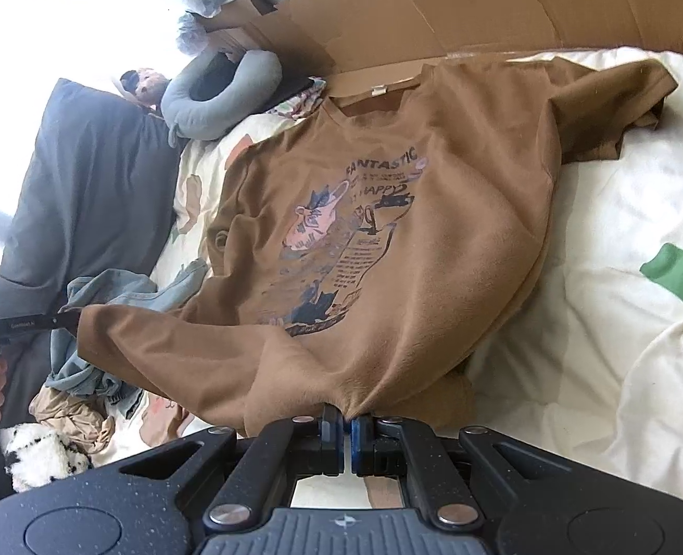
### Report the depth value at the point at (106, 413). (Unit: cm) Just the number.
76.2

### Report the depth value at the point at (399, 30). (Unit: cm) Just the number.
62.4

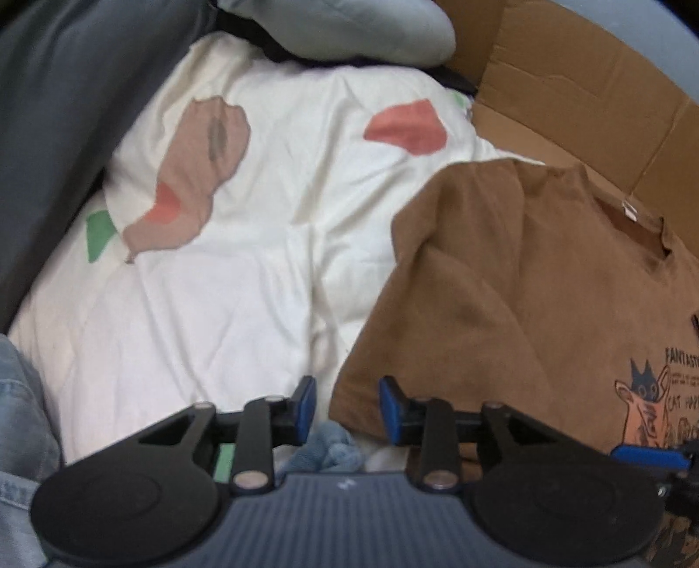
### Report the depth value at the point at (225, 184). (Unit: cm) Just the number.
22.1

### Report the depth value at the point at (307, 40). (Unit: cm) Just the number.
21.3

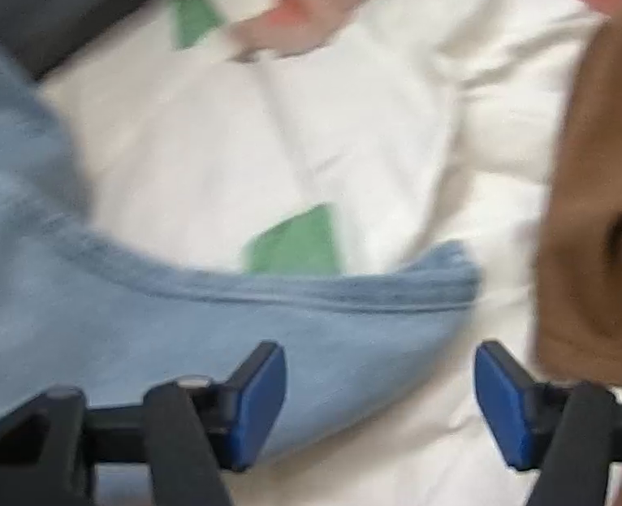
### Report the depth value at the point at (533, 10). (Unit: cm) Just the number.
34.5

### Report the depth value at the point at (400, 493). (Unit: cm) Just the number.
24.5

